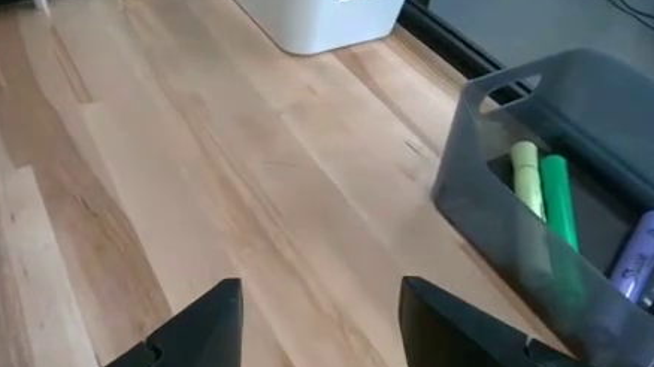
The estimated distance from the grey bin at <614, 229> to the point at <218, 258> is 0.269 metres.
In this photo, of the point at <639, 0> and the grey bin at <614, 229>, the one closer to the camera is the grey bin at <614, 229>.
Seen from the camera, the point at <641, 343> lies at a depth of 0.246 metres.
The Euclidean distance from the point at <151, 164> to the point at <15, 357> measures 0.147 metres.
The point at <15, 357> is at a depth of 0.221 metres.
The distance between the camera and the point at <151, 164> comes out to 0.324 metres.
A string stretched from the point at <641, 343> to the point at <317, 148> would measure 0.224 metres.
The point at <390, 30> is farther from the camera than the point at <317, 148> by 0.120 metres.
